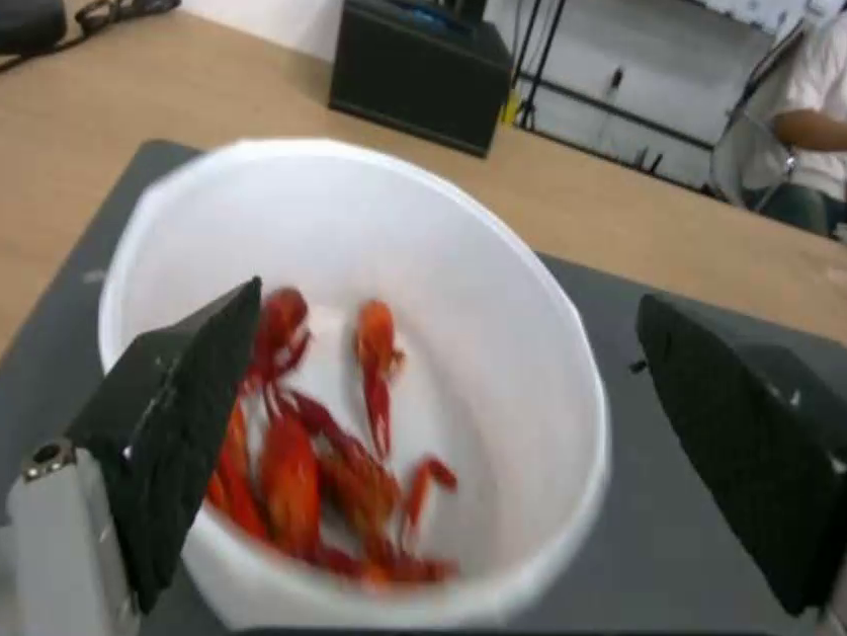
Query: How much length does the black rectangular box @ (418, 71) have?
[A] 320 millimeters
[B] 199 millimeters
[C] 76 millimeters
[D] 123 millimeters
Result: [B] 199 millimeters
Query: Compare the depth of the white bowl and the black rectangular box @ (418, 71). Which is farther?
[A] the white bowl
[B] the black rectangular box
Result: [B] the black rectangular box
